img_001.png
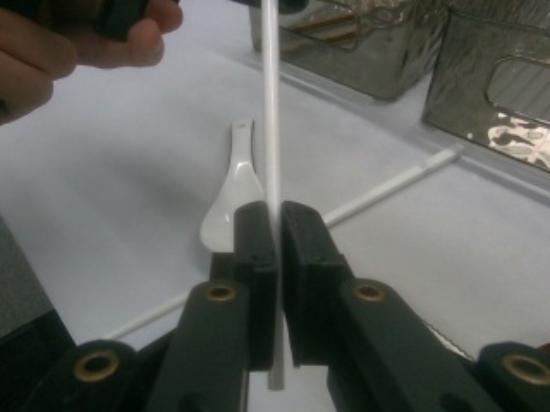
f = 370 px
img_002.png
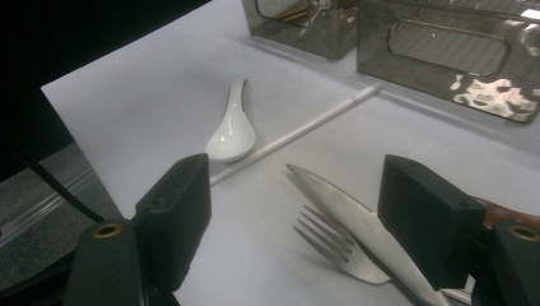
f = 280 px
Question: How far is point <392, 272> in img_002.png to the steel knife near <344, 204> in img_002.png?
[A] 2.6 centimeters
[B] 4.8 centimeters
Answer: B

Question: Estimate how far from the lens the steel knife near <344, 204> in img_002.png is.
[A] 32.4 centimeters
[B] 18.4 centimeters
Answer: B

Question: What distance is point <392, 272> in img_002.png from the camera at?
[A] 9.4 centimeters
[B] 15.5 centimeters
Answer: B

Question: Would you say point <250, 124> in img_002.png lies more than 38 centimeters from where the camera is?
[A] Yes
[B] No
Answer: B

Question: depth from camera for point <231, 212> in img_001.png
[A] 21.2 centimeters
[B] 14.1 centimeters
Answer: A

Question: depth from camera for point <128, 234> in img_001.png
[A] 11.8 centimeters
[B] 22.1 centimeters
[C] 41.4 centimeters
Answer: B

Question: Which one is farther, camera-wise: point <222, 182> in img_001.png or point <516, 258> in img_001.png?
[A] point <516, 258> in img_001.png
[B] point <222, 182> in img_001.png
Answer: B

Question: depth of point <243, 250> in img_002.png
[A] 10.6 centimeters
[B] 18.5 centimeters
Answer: B

